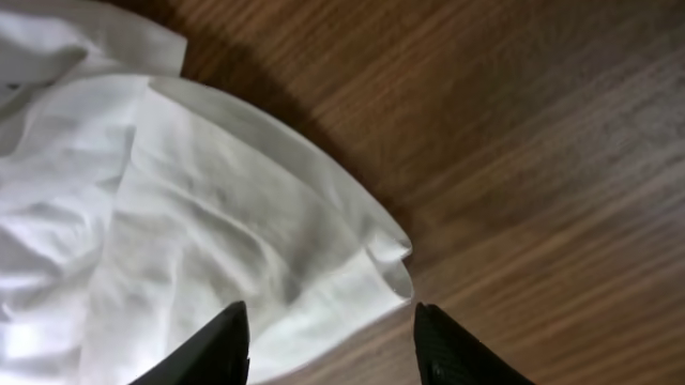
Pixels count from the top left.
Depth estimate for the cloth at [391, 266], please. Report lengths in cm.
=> About 12.9 centimeters.
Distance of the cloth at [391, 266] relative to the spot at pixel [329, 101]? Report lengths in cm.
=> 6.4 centimeters
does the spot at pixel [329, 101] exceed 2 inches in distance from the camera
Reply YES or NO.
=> YES
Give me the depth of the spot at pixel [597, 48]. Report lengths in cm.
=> That's 10.2 centimeters.
